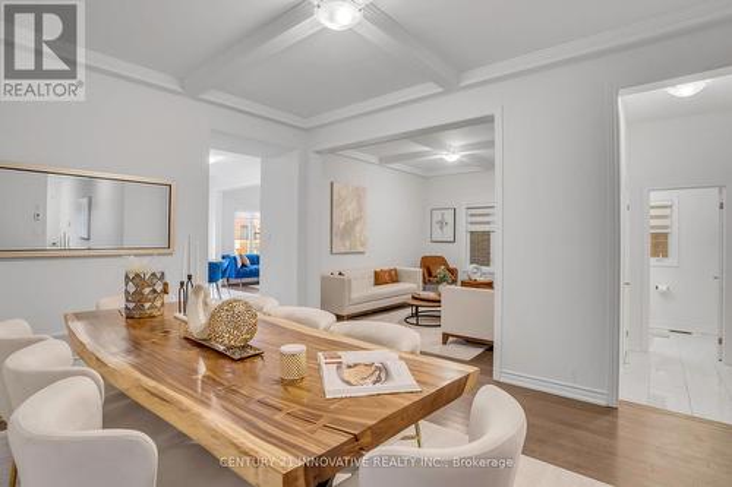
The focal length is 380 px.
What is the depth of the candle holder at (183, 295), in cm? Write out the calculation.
Edge pixels: (182, 280), (182, 314)
Real size ≈ 21.3 cm
Apparent size = 314 - 280 = 34 px
Distance from the camera = focal length * real size / apparent size = 380 * 21.3 / 34 = 238.1 cm
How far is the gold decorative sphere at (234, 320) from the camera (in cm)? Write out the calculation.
Edge pixels: (206, 323), (257, 323)
Real size ≈ 21.2 cm
Apparent size = 257 - 206 = 51 px
Distance from the camera = focal length * real size / apparent size = 380 * 21.2 / 51 = 158.0 cm
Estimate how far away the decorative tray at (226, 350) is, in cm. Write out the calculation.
Edge pixels: (184, 338), (262, 350)
Real size ≈ 32.1 cm
Apparent size = sqrt((262 - 184)^2 + (350 - 338)^2) = 79 px
Distance from the camera = focal length * real size / apparent size = 380 * 32.1 / 79 = 154.4 cm
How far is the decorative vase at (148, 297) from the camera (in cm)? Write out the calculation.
Edge pixels: (145, 270), (145, 318)
Real size ≈ 27.3 cm
Apparent size = 318 - 270 = 48 px
Distance from the camera = focal length * real size / apparent size = 380 * 27.3 / 48 = 216.1 cm
